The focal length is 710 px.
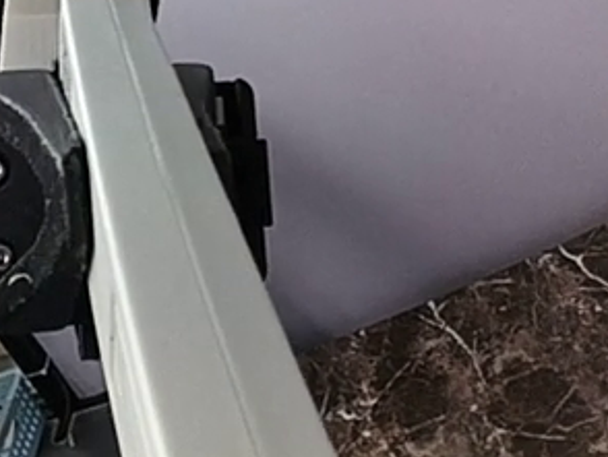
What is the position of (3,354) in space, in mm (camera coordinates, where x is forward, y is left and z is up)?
(1079, 488, -214)

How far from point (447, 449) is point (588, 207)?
0.362 metres

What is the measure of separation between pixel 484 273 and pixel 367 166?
0.672 feet

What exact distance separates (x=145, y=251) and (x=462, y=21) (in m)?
0.668

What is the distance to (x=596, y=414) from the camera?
56.3 centimetres

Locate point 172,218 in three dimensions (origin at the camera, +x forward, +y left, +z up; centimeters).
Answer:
(10.1, 1.9, 0.1)

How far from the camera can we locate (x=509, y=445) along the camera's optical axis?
22.75 inches

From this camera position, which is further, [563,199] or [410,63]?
[563,199]

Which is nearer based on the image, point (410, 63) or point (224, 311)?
point (224, 311)

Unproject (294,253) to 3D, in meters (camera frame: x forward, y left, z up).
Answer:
(0.804, 0.011, -0.028)

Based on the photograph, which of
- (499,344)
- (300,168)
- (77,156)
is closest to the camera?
(77,156)

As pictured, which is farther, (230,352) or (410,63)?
(410,63)

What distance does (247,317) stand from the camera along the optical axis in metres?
0.090

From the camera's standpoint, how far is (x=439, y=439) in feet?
2.030

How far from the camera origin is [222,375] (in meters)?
0.083

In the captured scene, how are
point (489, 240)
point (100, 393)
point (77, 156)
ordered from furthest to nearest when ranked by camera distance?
1. point (100, 393)
2. point (489, 240)
3. point (77, 156)

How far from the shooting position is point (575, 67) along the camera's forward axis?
730 mm

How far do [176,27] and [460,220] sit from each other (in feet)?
1.241

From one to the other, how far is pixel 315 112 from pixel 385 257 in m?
0.192

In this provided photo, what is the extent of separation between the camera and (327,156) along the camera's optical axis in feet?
2.473

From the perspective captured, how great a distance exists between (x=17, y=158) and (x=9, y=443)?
0.729 m

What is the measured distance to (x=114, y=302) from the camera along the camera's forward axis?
0.096 m

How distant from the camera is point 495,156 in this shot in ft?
2.515
